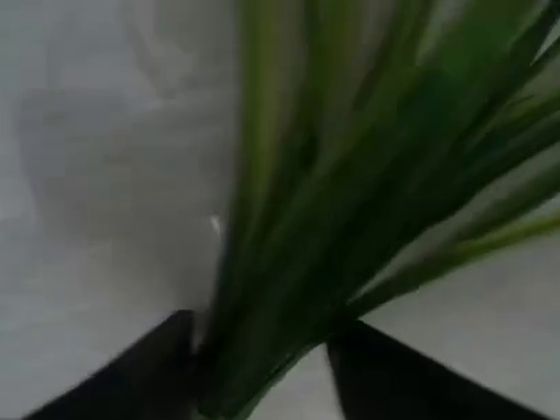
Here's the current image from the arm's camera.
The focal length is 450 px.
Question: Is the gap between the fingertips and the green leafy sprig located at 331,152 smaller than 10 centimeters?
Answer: Yep.

